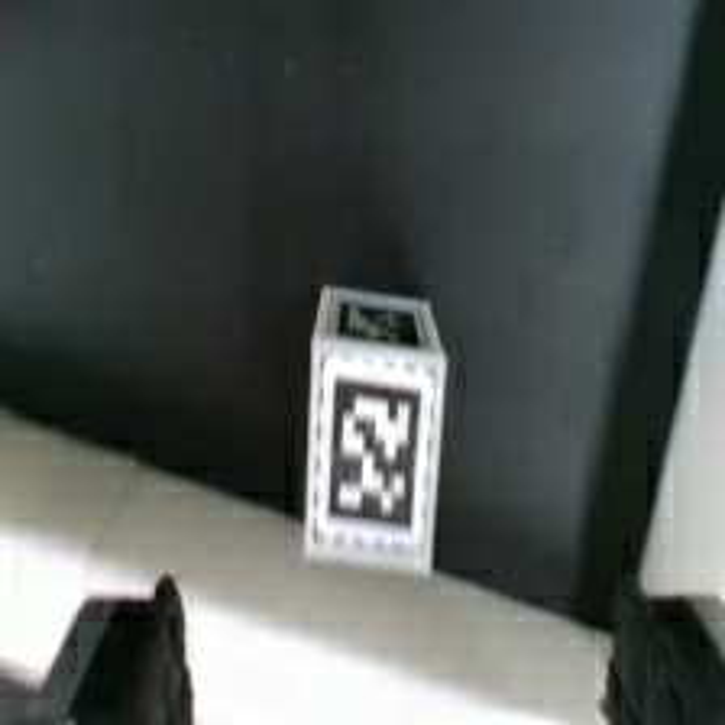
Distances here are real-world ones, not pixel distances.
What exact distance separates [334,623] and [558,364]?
7.6 cm

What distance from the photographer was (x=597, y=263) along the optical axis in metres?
0.144

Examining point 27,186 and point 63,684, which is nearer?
point 63,684

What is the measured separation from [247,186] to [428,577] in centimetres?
8.2

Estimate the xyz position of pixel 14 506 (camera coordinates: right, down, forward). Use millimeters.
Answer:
(-91, 22, 132)

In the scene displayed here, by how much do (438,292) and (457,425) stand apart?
23 mm

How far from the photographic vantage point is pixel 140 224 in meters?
0.141

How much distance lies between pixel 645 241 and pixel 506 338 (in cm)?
4.1

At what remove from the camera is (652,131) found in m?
0.139

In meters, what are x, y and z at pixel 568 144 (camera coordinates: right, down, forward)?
(0.054, -0.032, 0.139)

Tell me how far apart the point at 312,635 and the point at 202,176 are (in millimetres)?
75

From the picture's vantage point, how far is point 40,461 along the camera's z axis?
143mm

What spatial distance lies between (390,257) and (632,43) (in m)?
0.071

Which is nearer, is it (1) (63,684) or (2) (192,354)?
(1) (63,684)

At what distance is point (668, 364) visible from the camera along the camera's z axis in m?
0.148

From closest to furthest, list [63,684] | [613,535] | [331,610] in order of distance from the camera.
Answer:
[63,684], [331,610], [613,535]

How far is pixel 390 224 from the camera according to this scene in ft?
0.464

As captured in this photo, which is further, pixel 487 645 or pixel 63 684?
pixel 487 645

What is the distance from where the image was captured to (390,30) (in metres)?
0.134

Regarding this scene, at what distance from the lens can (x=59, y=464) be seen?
14.4cm

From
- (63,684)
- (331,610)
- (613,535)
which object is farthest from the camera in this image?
(613,535)

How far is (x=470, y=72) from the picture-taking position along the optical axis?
136 millimetres

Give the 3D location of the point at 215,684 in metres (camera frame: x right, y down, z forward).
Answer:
(-0.038, 0.046, 0.128)
